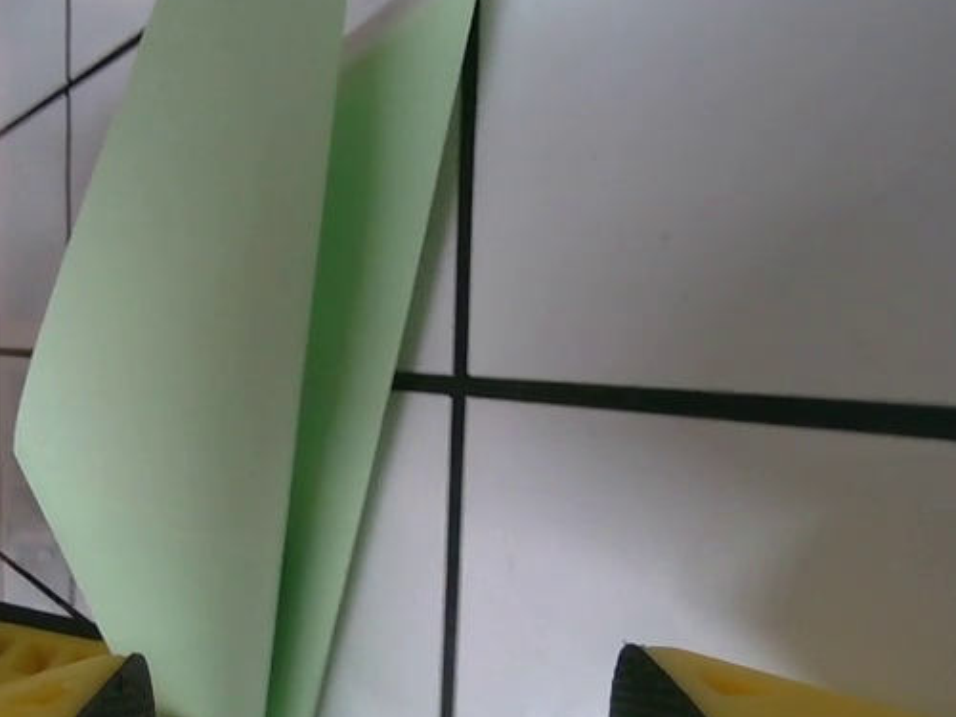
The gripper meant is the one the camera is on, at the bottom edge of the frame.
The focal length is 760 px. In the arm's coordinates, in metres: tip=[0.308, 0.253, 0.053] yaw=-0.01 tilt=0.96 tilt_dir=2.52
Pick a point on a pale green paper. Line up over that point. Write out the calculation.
Pale green paper: pixel (165, 377)
Spot straight below the gripper: (584, 630)
Gap right in the image: about -0.049 m
Gap up in the image: about 0.042 m
Image right, in the arm's axes = (cos(yaw), sin(yaw)) = (cos(-0.01), sin(-0.01)) = (1.000, -0.010)
Image up, in the arm's axes = (-sin(yaw), cos(yaw)) = (0.010, 1.000)
Move = gap right * image right + gap up * image up = -0.049 * (1.000, -0.010) + 0.042 * (0.010, 1.000) = (-0.049, 0.042) m
Target = tip + move = (0.308, 0.253) + (-0.049, 0.042) = (0.259, 0.295) m
Length of the move = sqrt((-0.049)^2 + 0.042^2) = 0.065 m
Lined up before moving (within 0.02 m)? 0.065 >= 0.02, so no
